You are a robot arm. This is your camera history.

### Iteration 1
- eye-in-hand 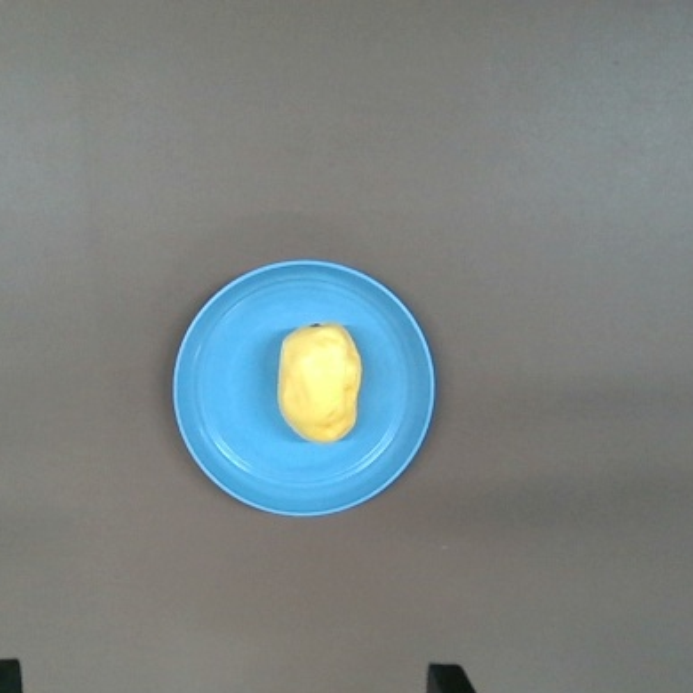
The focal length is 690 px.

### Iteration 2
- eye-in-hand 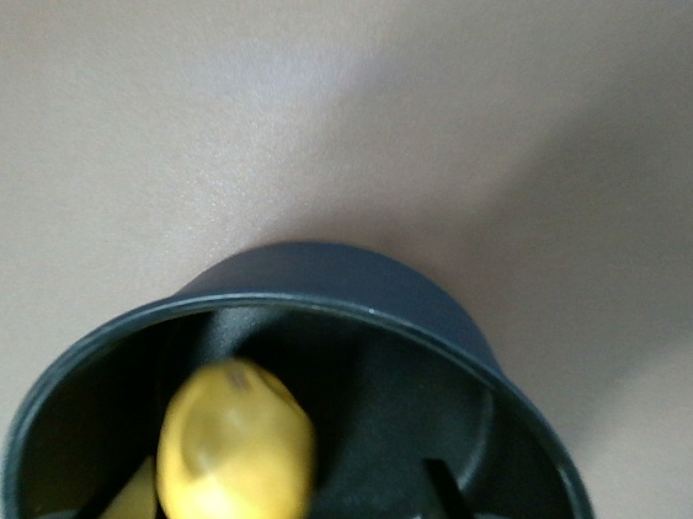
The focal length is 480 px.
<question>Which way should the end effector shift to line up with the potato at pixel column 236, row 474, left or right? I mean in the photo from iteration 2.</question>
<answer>left</answer>
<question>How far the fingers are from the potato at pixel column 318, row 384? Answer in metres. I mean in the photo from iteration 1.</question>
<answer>0.338 metres</answer>
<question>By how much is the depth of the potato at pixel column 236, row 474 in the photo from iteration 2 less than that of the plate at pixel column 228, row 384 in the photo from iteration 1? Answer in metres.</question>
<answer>0.381 metres</answer>
